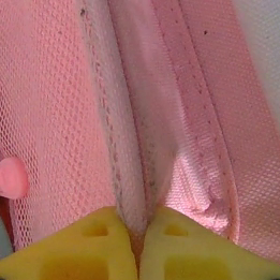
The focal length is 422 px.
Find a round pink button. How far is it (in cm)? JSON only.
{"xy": [10, 176], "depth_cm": 13.2}
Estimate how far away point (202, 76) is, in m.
0.12
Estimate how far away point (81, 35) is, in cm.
9.8
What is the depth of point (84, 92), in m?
0.10
